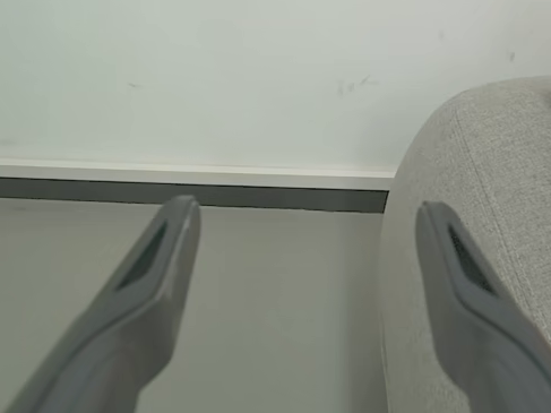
The nearer to the camera, of pixel x=425, y=146 and pixel x=250, y=164, is pixel x=425, y=146.
Judging by eye, pixel x=225, y=178 is 81cm from the camera.
The distance between the camera and pixel x=3, y=343 comes out to 67cm.
Pixel x=240, y=342 appears at a camera distance of 66cm.
Measured from the camera, pixel x=111, y=212 is 85cm away.
